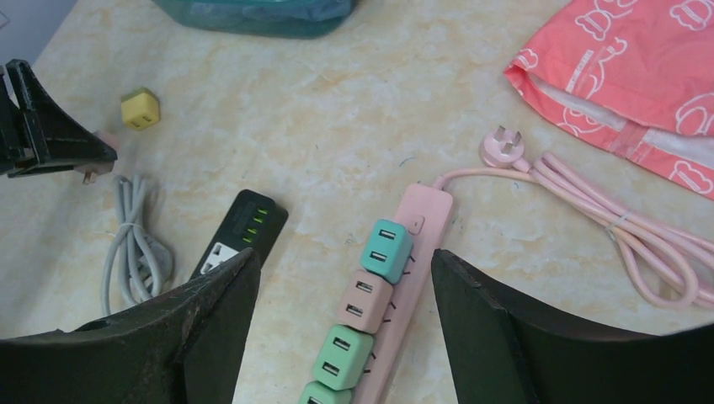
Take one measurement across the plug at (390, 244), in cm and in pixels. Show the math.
True span ≈ 4.1 cm
Endpoints: (377, 274), (399, 224)
Span in the image = sqrt((399 - 377)^2 + (274 - 224)^2) = 55 px
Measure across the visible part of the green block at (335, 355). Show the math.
True span ≈ 3.4 cm
Endpoints: (321, 350), (363, 367)
Span in the image = sqrt((363 - 321)^2 + (367 - 350)^2) = 45 px
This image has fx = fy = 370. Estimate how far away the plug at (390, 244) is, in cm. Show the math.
Distance = focal length * true span / span in the image = 370 * 4.1 / 55 = 27.6 cm
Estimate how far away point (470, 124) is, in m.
0.374
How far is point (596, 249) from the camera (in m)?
0.302
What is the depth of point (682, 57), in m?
0.304
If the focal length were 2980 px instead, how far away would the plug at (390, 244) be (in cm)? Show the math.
Distance = focal length * true span / span in the image = 2980 * 4.1 / 55 = 222.1 cm
